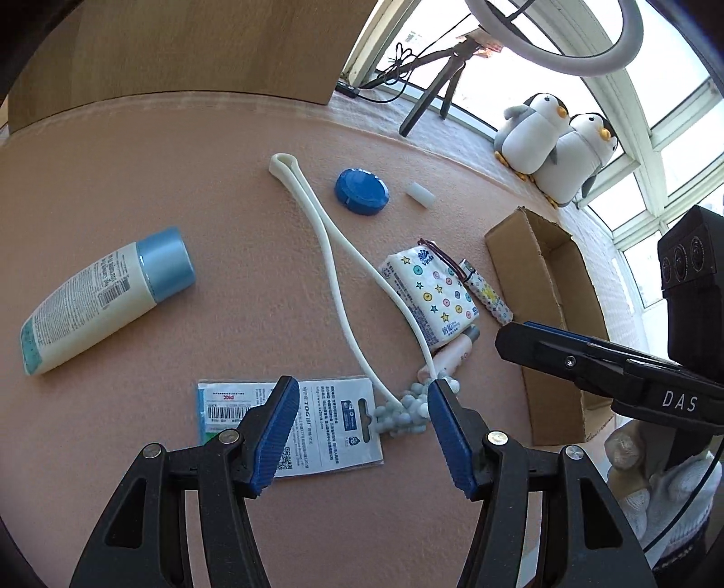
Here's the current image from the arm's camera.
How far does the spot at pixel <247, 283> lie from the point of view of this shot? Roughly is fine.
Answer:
7 in.
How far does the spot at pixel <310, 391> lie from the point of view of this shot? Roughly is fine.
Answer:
7 in.
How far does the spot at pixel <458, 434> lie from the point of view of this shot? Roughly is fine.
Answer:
3 in.
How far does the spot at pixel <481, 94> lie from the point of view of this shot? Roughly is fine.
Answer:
17 in.
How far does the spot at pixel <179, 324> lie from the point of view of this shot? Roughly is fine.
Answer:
6 in.
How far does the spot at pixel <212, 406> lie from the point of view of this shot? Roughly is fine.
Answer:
5 in.
